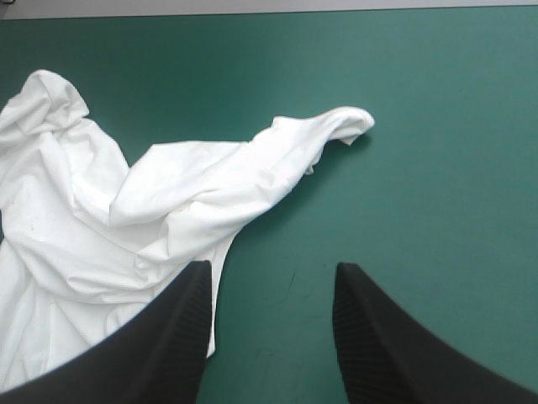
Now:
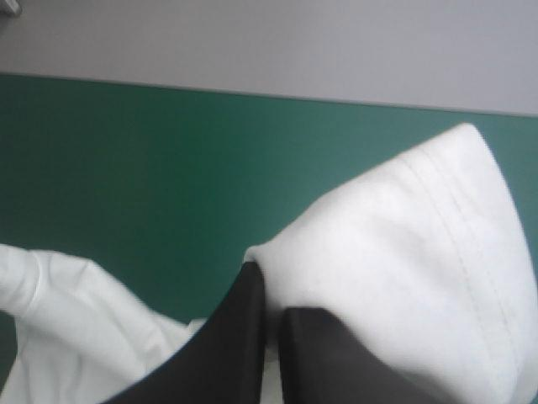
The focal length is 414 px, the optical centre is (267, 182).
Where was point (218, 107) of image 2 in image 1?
[205, 25]
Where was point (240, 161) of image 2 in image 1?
[227, 65]
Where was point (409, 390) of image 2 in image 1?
on the gripper
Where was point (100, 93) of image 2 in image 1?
[101, 25]
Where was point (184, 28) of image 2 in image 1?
[176, 0]
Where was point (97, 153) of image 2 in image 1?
[102, 72]
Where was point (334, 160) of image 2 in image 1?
[309, 56]
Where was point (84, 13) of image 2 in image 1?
out of view
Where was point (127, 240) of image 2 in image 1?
[135, 135]
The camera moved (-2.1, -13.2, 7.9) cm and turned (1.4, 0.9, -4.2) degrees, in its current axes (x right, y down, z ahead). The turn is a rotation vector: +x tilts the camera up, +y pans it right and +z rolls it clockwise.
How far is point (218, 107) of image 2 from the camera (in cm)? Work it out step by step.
Match in image 1: (205, 25)
Lens distortion: small
Without the rotation = (205, 25) rotated by (-1.4, -0.9, 4.2) degrees = (210, 32)
Shift in y = 32 - 107 = -75 px
Pixels from centre = 32 - 182 = -150 px
Depth = (focal length * move down - pixels from centre * move ahead) / shift = (414 * (-13.2) - (-150) * 7.9) / (-75) = (-5464.8 - (-1185)) / (-75) = -4279.8 / (-75) = 57.1 cm
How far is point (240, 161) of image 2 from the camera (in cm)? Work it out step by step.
Match in image 1: (227, 65)
Lens distortion: small
Without the rotation = (227, 65) rotated by (-1.4, -0.9, 4.2) degrees = (229, 73)
Shift in y = 73 - 161 = -88 px
Pixels from centre = 73 - 182 = -109 px
Depth = (focal length * move down - pixels from centre * move ahead) / shift = (414 * (-13.2) - (-109) * 7.9) / (-88) = (-5464.8 - (-861.1)) / (-88) = -4603.7 / (-88) = 52.3 cm
